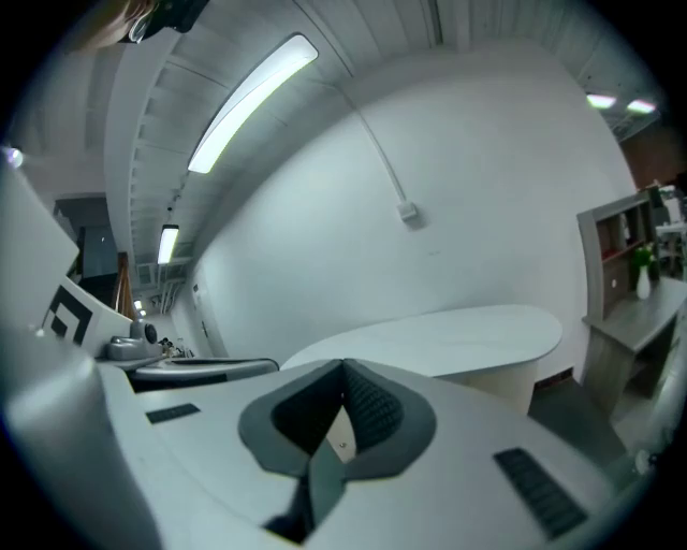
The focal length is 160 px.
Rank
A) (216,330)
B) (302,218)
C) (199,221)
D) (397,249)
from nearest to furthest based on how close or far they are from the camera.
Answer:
(397,249)
(302,218)
(199,221)
(216,330)

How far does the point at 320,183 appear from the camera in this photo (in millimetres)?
996

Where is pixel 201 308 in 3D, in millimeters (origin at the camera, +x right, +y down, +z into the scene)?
(-2696, 577, 2434)

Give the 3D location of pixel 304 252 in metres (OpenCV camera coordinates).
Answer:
(-0.292, -0.180, 1.138)

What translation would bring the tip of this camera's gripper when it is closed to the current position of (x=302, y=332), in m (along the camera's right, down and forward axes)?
(-0.342, 0.392, 1.160)

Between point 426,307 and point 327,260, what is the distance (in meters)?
0.666

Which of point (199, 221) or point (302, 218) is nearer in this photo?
point (302, 218)

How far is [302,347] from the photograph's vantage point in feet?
4.252

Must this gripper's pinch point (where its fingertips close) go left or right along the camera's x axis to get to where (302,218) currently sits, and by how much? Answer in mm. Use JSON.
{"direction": "left", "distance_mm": 300}

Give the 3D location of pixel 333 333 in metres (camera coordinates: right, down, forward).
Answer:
(-0.083, 0.398, 1.126)

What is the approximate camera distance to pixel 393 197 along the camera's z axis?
32.17 inches

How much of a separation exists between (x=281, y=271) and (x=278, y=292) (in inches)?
7.74

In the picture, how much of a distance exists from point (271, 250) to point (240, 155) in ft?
3.385

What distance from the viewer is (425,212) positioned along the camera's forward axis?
0.758 metres

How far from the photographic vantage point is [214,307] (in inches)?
82.25

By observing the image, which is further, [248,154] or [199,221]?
[199,221]

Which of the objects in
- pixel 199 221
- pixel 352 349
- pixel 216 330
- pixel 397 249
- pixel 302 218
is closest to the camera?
pixel 352 349

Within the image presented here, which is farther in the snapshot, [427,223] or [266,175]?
[266,175]

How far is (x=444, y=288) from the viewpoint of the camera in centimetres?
77.0

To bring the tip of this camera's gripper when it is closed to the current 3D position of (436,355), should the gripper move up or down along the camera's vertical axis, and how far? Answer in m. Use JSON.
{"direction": "down", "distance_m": 0.199}

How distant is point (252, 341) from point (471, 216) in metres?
2.232

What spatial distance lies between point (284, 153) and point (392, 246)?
116.0 centimetres

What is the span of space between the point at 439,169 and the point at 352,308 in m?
0.951

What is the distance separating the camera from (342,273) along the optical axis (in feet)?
3.359

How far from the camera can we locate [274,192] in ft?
3.922

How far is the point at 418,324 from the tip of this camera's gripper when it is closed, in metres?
0.766

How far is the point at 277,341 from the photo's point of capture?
4.726 ft
